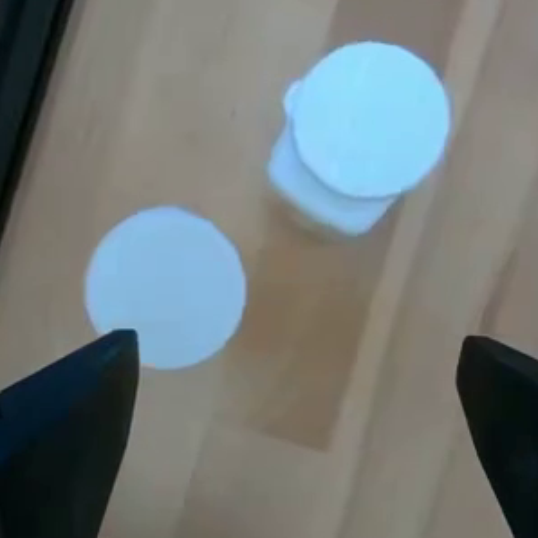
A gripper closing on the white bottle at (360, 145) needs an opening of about 5.1 cm.
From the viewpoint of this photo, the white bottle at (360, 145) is 14.3 cm away.
